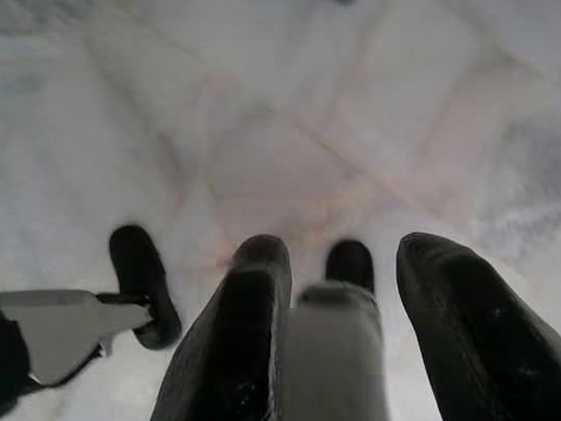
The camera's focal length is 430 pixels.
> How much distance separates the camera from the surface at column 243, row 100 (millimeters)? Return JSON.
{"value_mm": 653}
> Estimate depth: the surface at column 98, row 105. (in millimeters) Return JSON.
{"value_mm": 691}
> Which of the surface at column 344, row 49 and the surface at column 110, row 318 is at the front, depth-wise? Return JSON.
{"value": "surface at column 110, row 318"}
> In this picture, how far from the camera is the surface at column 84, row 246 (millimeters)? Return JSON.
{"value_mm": 686}
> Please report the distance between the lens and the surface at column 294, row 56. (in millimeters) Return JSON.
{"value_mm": 643}
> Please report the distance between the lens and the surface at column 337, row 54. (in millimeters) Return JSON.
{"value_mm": 633}
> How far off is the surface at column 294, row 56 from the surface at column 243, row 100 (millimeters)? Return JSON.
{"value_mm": 102}
